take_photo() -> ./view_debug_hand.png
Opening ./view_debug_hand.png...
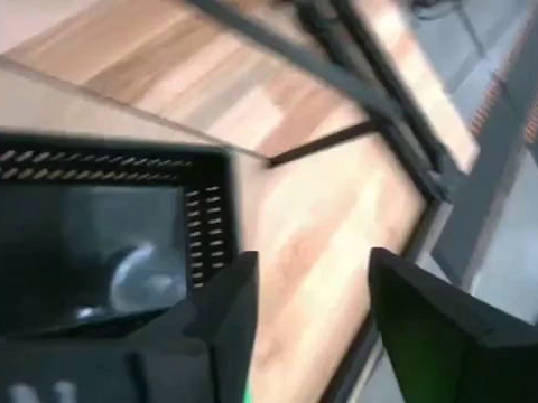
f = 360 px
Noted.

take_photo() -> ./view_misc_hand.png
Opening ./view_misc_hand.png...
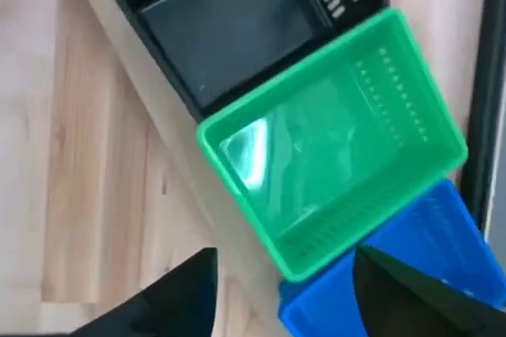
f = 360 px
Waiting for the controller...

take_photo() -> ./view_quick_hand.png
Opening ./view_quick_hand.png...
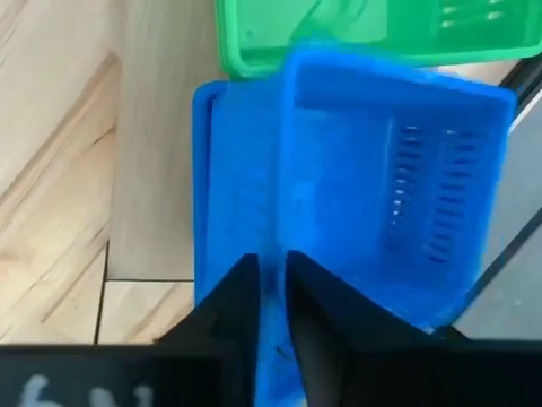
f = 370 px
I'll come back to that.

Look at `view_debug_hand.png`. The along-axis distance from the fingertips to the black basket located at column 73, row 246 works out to 0.137 m.
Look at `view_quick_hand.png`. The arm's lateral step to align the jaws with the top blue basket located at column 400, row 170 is 0.095 m right.
